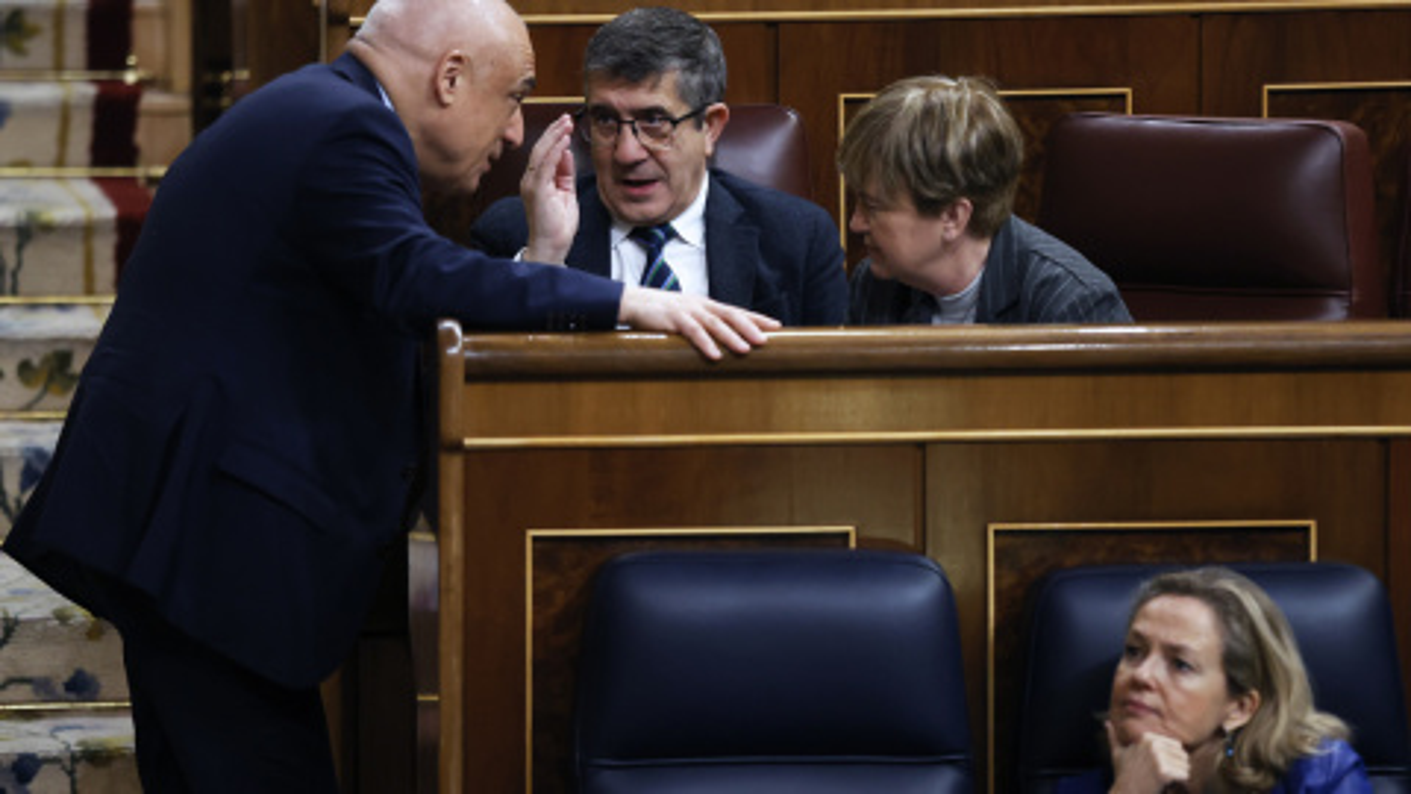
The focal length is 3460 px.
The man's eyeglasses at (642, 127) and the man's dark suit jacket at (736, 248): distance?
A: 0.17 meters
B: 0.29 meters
A
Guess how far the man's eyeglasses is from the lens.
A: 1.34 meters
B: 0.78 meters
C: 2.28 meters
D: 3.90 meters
D
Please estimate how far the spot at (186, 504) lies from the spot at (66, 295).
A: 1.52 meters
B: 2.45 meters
A
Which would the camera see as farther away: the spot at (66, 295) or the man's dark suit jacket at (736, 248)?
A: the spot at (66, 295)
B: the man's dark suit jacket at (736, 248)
A
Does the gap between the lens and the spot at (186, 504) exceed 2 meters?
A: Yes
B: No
A
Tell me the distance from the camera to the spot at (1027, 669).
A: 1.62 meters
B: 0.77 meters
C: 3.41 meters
C
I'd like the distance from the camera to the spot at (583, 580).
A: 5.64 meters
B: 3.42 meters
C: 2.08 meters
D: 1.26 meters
B
